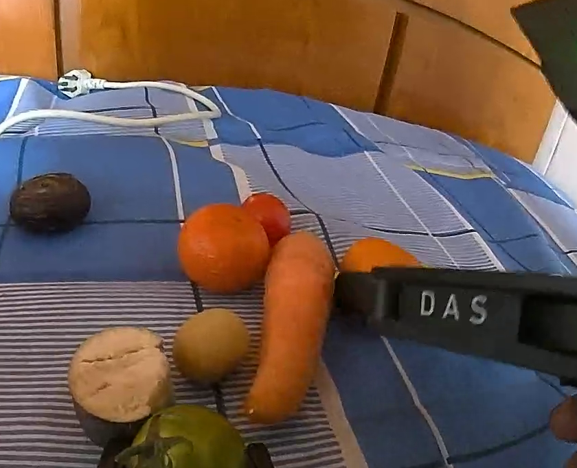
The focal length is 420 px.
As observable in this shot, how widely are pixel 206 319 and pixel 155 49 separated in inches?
15.19

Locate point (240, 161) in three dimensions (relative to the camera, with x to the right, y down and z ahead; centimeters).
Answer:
(-3.2, -5.3, 30.3)

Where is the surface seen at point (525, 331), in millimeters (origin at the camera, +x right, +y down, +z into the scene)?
(50, 16, 76)

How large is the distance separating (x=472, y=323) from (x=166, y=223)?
170 mm

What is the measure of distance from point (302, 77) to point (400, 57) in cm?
14.4

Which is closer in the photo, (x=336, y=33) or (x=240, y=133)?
(x=240, y=133)

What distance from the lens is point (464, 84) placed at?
0.58 metres

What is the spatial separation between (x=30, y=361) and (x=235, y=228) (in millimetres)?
97

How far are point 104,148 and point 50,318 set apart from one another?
0.492ft

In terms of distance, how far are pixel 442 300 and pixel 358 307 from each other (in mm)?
78

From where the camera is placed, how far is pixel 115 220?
21.0cm

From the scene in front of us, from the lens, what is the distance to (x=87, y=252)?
7.27 inches

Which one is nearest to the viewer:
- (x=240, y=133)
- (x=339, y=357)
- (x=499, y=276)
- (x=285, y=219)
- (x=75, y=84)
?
(x=499, y=276)

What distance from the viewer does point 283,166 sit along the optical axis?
0.31m

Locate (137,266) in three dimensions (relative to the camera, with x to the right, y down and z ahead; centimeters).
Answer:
(-6.9, 1.4, 18.4)

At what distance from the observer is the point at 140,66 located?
0.43 m

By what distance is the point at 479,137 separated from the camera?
2.114 feet

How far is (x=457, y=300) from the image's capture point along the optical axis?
9.1 cm

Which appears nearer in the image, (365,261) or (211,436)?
(211,436)

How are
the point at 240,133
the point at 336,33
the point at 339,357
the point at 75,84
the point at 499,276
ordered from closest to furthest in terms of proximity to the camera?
1. the point at 499,276
2. the point at 339,357
3. the point at 240,133
4. the point at 75,84
5. the point at 336,33

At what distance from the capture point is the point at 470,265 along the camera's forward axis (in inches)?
10.60

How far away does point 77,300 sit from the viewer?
15.7 cm
